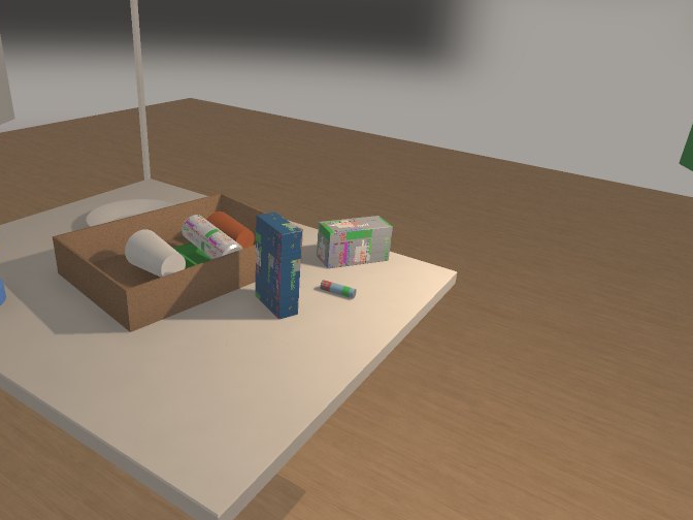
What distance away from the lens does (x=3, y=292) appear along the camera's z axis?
0.917 metres

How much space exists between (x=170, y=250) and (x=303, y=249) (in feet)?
0.991

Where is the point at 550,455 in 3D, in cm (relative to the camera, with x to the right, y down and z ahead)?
(68.9, 66.4, 199.7)

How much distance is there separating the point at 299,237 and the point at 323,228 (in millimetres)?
228

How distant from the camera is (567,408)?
223.4 cm

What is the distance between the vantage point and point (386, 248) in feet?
3.847

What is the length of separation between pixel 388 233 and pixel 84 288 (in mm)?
582

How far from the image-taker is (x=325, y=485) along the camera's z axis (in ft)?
5.840

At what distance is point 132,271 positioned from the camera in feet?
3.446

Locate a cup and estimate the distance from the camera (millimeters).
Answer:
(153, 254), 998 millimeters

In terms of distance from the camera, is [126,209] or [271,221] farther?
[126,209]

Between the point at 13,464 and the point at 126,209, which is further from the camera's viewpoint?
the point at 13,464

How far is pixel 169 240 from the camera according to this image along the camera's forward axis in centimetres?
118.4

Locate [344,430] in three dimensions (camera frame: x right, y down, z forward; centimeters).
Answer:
(-0.6, 59.7, 200.5)

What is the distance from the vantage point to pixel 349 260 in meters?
1.146

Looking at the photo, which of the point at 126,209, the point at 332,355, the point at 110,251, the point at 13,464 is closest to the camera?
the point at 332,355

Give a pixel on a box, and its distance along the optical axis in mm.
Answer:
(277, 264), 914 mm

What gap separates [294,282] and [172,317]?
21.0 centimetres

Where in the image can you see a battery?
(338,289)

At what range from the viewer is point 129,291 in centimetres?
85.2
